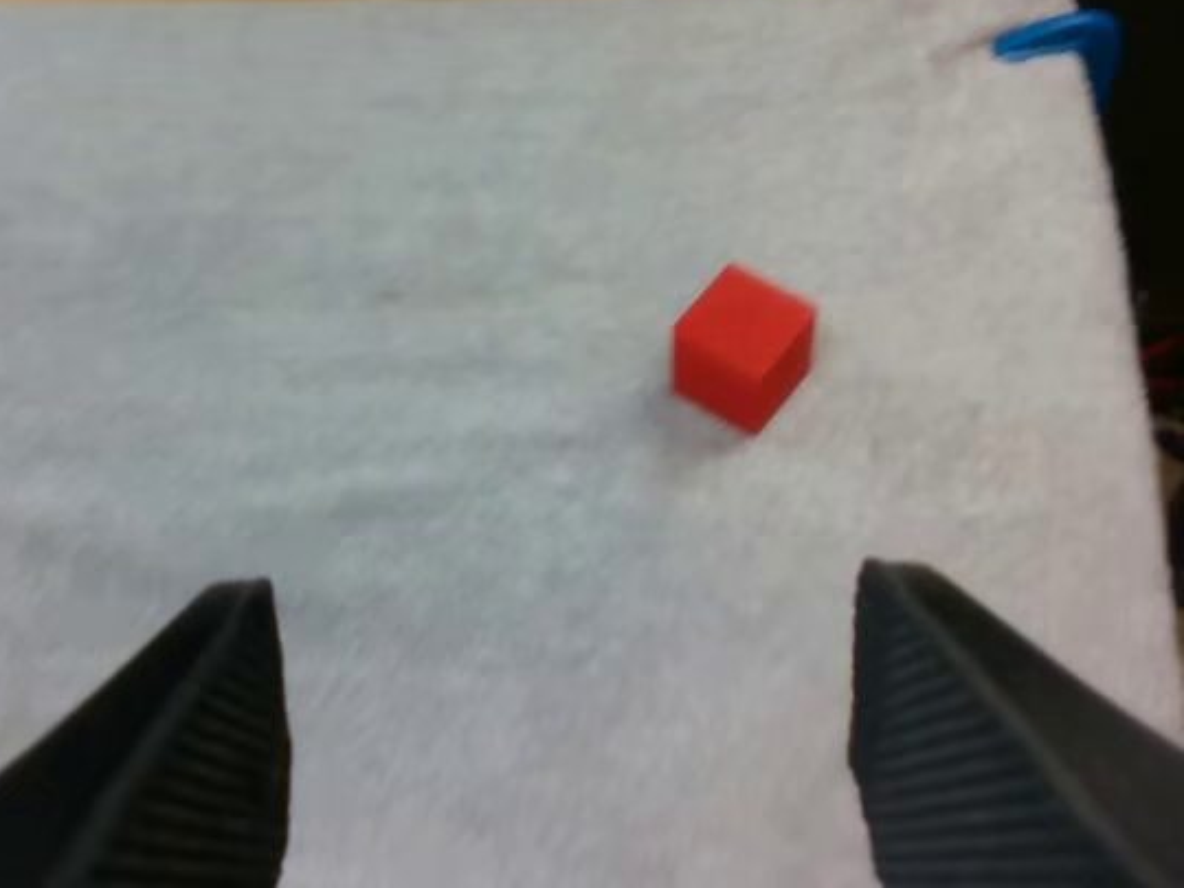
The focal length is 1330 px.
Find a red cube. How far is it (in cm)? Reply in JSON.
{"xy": [741, 350], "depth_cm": 48.8}
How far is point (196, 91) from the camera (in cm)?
66.0
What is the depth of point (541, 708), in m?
0.46
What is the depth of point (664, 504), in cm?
49.7
